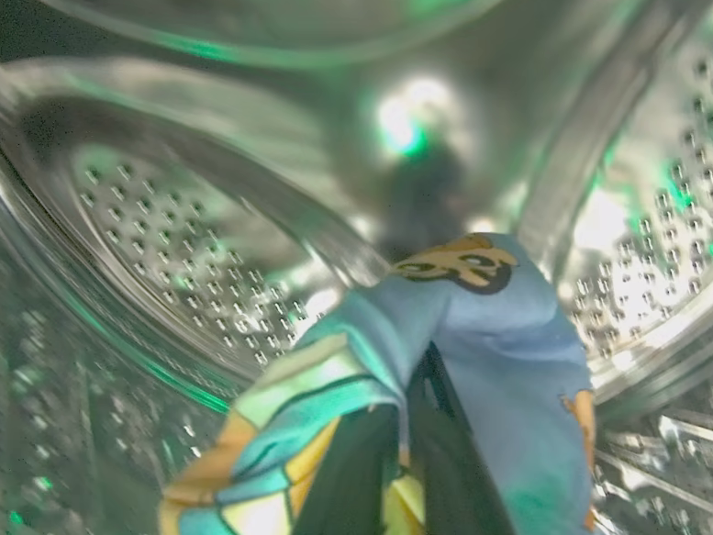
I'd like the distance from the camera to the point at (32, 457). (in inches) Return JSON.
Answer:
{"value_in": 10.5}
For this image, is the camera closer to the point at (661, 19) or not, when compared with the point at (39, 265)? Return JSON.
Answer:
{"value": true}
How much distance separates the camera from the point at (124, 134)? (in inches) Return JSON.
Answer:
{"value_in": 11.0}
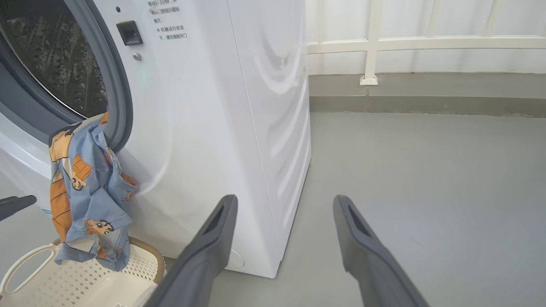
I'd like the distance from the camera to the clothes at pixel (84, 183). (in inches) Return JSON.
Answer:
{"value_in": 13.6}
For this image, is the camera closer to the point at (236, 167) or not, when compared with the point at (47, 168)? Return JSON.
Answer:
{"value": true}
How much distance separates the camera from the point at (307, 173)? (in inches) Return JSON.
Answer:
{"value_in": 28.9}
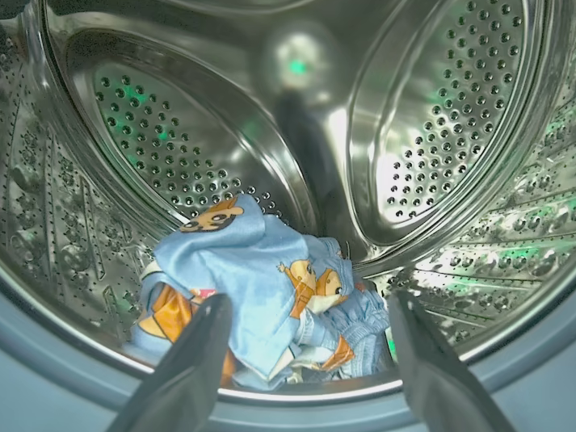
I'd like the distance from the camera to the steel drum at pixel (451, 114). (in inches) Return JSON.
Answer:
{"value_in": 17.4}
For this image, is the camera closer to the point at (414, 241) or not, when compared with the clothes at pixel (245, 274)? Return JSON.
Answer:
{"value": false}
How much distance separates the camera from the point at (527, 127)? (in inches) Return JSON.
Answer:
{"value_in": 16.2}
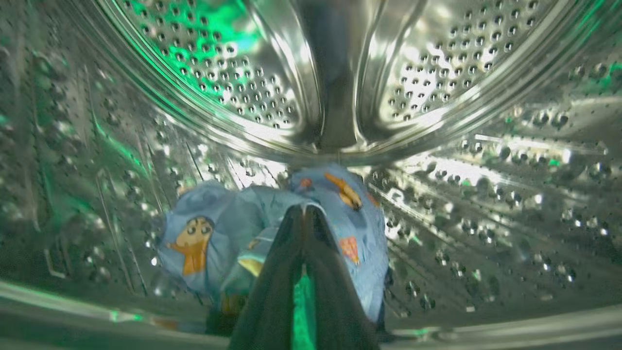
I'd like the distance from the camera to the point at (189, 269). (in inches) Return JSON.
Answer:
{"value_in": 8.5}
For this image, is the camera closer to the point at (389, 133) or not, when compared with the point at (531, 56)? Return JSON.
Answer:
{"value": false}
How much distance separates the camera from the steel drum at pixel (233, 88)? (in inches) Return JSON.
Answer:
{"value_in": 12.3}
